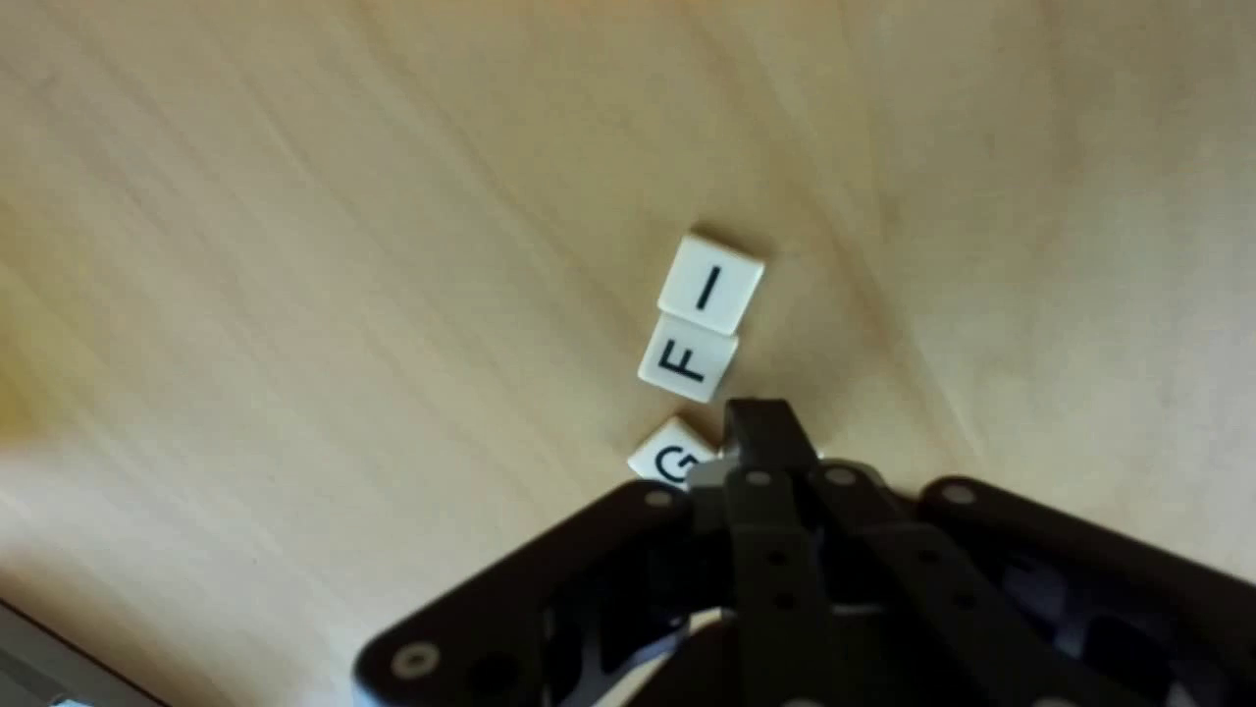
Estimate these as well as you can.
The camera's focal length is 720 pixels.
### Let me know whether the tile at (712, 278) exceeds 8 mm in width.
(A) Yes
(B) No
(A)

